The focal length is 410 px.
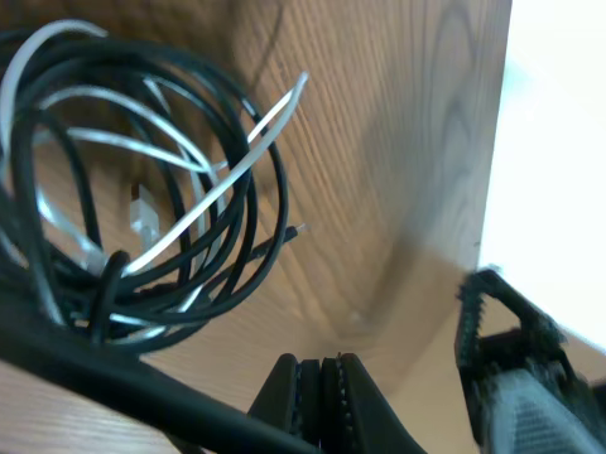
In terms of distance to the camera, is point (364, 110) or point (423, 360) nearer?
point (364, 110)

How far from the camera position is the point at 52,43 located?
13.8 centimetres

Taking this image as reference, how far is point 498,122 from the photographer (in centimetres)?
52.4

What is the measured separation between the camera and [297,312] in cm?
37.8

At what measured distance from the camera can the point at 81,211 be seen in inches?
7.18

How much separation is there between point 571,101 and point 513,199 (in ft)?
0.795

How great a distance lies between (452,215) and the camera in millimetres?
596

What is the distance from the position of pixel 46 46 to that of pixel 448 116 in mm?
362

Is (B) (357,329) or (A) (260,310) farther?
(B) (357,329)

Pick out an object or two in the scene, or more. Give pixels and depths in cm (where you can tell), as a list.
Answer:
- wooden table (388, 150): 35.1 cm
- cables (97, 296)

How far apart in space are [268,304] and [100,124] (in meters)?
0.201

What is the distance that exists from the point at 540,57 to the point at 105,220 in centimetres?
42.9

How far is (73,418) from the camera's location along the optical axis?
236mm

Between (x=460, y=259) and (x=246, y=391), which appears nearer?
(x=246, y=391)

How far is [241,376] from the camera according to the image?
36.1cm

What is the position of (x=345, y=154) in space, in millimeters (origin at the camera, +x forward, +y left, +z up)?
(304, -32, 54)

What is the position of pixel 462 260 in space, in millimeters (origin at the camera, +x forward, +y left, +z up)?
(805, -318, -67)

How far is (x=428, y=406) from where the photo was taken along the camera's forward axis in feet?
2.981
